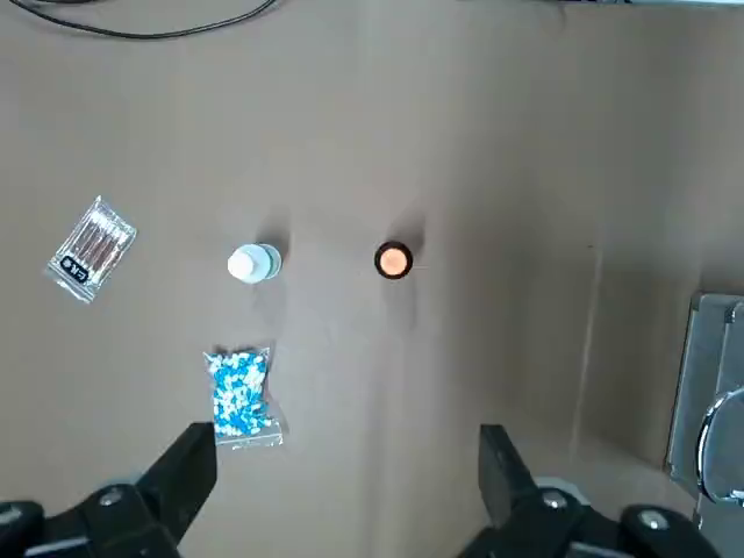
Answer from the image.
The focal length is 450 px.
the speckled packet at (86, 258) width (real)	7 cm.
